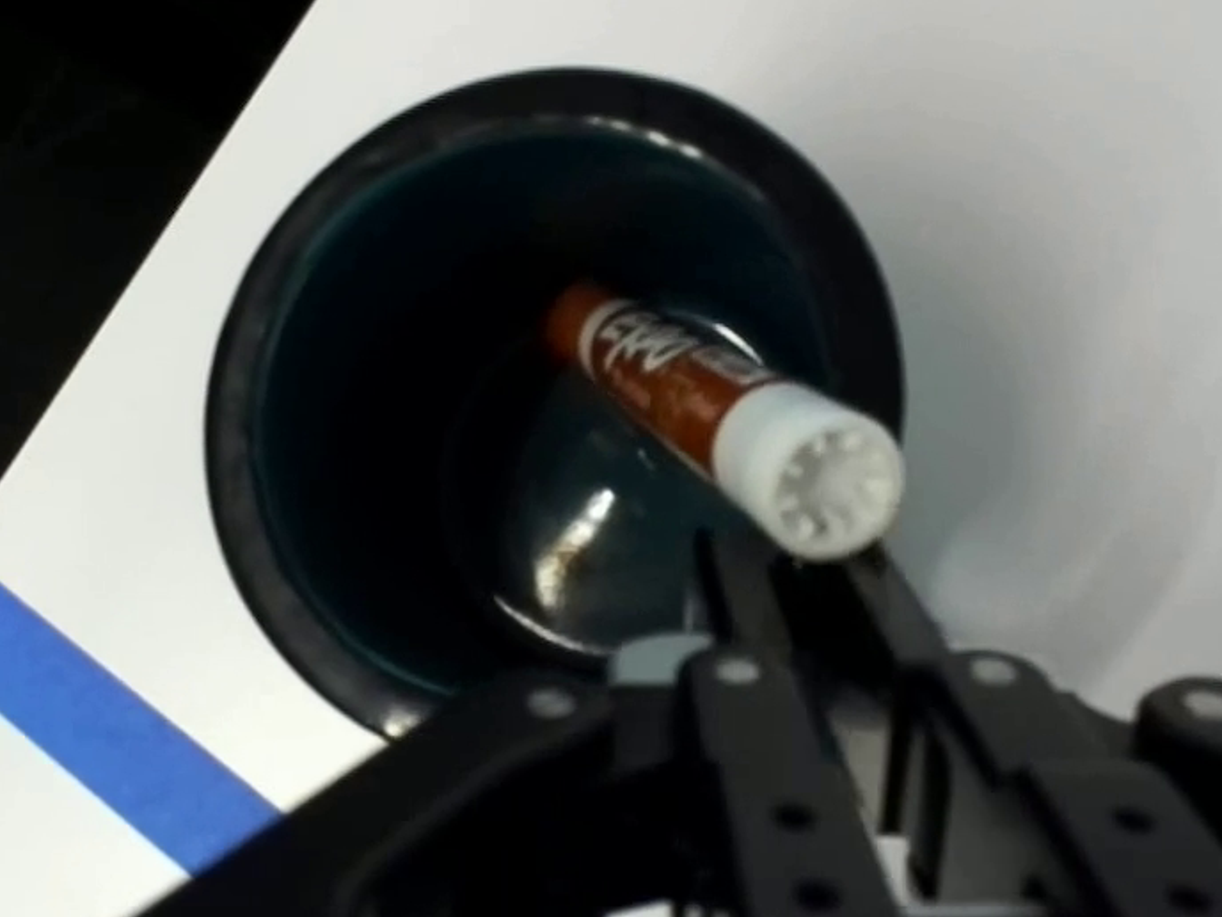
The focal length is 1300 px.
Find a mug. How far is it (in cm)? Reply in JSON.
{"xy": [366, 413], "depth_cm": 23.1}
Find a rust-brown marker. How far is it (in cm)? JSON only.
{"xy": [700, 404], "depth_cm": 17.1}
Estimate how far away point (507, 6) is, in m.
0.300
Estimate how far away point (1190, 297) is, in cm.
25.7
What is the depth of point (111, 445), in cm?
30.6
